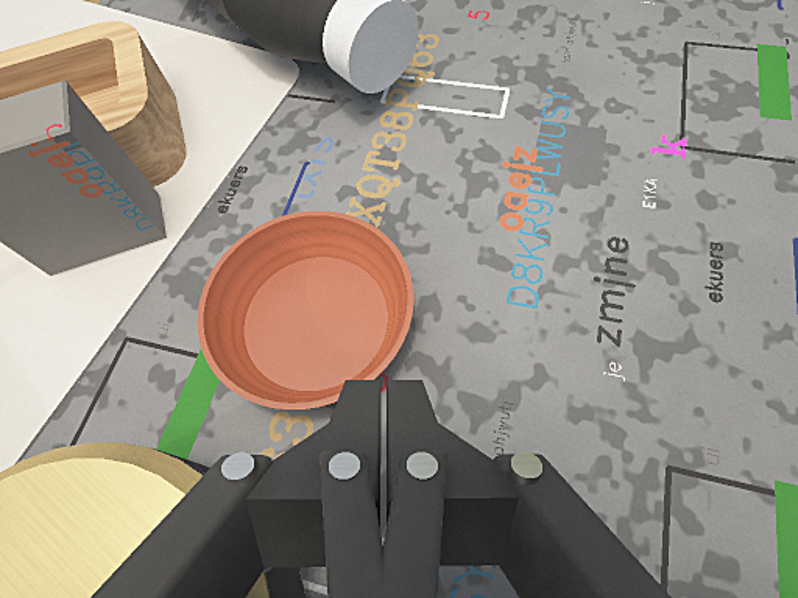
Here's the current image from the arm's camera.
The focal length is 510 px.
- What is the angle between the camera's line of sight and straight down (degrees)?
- 26 degrees
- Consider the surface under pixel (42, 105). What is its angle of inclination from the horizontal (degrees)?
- 0 degrees
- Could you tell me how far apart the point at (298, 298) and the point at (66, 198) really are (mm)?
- 69mm
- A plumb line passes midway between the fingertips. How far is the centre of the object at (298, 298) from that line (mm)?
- 46mm
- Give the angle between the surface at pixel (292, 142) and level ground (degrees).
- 0 degrees
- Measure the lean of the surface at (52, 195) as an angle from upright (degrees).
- 0 degrees
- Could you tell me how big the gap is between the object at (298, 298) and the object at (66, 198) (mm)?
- 31mm
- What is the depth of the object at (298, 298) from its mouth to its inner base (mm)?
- 13mm
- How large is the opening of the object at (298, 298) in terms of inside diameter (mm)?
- 57mm
